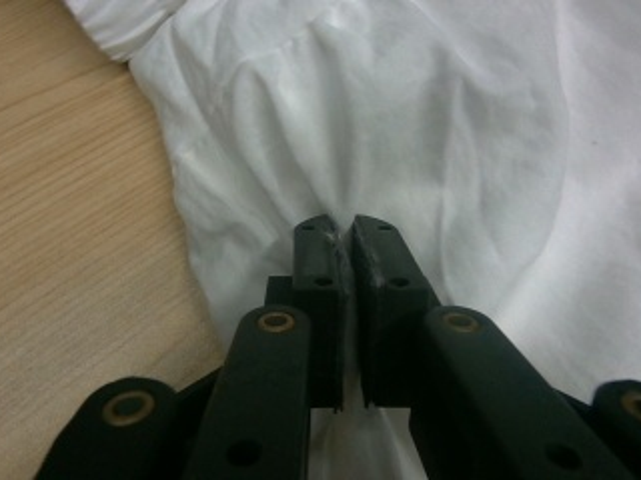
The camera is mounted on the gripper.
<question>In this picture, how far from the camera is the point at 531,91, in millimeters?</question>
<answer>140 millimeters</answer>
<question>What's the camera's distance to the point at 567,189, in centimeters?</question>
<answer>13.1 centimeters</answer>
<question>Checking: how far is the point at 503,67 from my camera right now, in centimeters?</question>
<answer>14.3 centimeters</answer>
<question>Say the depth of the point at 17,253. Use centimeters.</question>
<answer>11.3 centimeters</answer>
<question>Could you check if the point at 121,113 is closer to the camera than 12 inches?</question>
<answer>yep</answer>
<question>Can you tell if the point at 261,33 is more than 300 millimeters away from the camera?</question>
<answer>nope</answer>
